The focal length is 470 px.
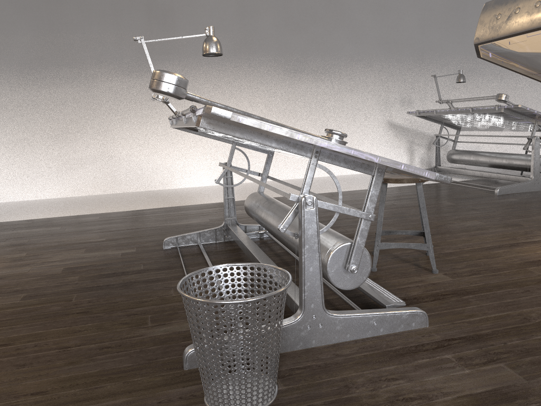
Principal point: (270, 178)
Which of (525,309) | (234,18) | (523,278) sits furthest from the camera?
(234,18)

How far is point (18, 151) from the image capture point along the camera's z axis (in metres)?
6.00

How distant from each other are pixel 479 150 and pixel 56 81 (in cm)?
656

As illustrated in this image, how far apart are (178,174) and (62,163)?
1.52 meters

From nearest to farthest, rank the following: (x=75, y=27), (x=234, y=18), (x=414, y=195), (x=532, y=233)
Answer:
(x=532, y=233) → (x=414, y=195) → (x=75, y=27) → (x=234, y=18)

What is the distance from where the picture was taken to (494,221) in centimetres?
368

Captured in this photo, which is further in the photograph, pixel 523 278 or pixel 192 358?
pixel 523 278

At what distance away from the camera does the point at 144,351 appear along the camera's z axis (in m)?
1.79

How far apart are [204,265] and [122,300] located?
2.03 ft

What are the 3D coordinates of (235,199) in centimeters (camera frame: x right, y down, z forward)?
(-40, 24, 536)

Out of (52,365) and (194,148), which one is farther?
(194,148)

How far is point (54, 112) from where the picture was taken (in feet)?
19.9

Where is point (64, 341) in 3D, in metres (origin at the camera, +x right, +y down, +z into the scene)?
(-0.84, 0.67, 1.92)

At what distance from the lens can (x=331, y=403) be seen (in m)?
1.42

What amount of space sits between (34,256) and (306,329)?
2.36 meters

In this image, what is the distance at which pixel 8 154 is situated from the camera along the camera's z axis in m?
5.97

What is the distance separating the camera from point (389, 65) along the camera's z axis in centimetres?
724

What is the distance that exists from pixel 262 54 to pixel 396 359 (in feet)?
18.4

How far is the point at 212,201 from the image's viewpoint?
5328 mm

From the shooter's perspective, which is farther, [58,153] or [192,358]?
[58,153]

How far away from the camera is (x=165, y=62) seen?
636 cm

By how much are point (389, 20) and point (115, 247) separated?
560cm

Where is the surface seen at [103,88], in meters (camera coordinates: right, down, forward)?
(-2.21, -1.20, 6.19)
